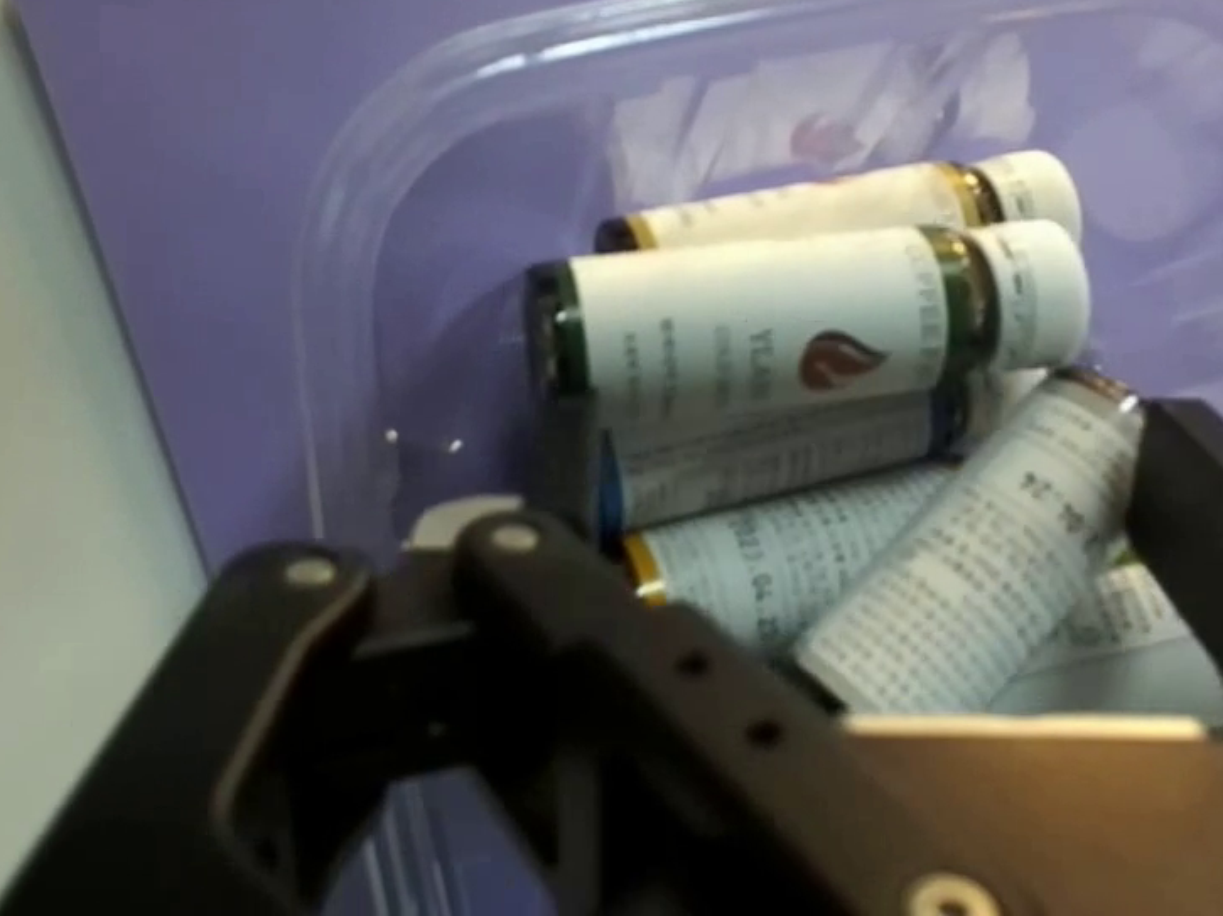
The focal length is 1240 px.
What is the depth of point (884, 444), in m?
0.174
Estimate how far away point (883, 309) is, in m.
0.164
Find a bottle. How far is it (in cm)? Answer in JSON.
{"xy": [1002, 188], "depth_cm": 18.5}
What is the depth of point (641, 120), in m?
0.211
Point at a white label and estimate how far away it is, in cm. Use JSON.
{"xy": [748, 328], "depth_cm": 16.1}
